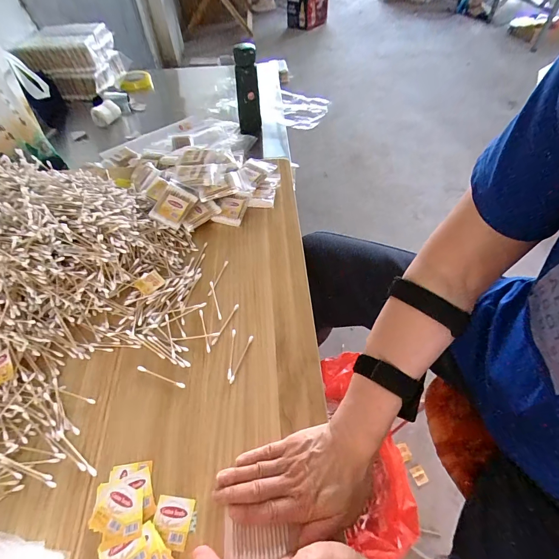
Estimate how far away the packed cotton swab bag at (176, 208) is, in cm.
59.8
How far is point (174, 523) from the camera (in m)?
0.34
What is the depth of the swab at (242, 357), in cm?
45.0
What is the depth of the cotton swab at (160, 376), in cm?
43.7
